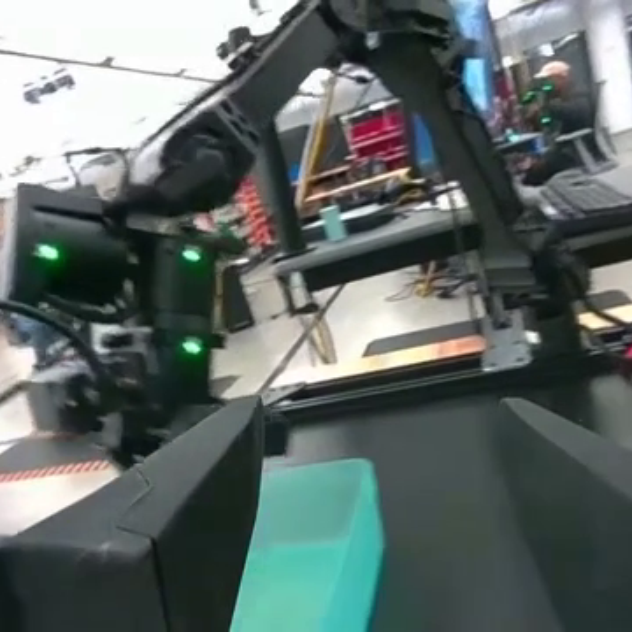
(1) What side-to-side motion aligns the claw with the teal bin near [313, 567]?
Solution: 2.5cm to the left
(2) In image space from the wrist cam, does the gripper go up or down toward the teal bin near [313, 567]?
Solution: Down
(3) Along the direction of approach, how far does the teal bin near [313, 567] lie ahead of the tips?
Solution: 24.8cm
